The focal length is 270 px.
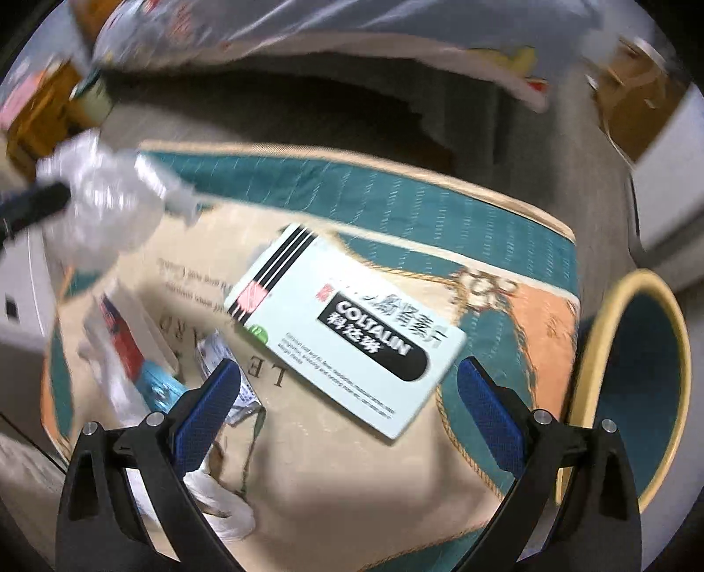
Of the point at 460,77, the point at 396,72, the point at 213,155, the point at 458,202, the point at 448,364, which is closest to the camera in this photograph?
the point at 448,364

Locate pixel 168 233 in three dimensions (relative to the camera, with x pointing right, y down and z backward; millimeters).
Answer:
(-157, -48, -195)

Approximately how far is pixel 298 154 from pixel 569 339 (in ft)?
0.845

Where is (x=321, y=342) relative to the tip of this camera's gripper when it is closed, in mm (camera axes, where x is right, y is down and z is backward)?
(-16, -8, -13)

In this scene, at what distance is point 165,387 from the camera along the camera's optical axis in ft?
0.466

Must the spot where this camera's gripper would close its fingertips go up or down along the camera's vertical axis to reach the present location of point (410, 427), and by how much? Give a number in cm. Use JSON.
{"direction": "down", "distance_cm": 4.7}

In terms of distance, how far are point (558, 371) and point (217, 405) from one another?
205mm

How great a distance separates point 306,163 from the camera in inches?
7.83

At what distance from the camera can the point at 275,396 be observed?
15.4 centimetres

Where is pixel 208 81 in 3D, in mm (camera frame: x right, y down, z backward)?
(-502, -741, -658)

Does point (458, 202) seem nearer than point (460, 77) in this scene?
Yes

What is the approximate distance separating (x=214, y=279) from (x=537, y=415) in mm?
201

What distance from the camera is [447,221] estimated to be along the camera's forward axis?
0.181 metres

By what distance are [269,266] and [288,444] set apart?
111 millimetres

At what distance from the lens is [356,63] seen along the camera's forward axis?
0.311 m

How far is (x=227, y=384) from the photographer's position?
0.097m

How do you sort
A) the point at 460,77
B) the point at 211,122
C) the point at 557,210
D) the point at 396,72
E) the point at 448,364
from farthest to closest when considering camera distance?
the point at 211,122
the point at 557,210
the point at 396,72
the point at 460,77
the point at 448,364

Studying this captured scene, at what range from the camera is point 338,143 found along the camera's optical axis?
0.511m

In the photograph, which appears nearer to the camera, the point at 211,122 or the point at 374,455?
the point at 374,455

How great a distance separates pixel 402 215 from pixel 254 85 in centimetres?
77.6

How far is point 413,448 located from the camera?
0.140 m

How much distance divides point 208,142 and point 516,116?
66.5 centimetres

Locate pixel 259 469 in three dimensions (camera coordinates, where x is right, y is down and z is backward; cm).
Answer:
(-5.7, 11.7, -13.9)

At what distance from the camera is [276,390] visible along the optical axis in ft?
0.510

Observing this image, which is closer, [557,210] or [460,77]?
[460,77]

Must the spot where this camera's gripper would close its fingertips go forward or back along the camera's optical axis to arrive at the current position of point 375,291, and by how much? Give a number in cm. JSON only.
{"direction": "forward", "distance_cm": 2.0}

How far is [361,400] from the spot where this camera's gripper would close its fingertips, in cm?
2.2
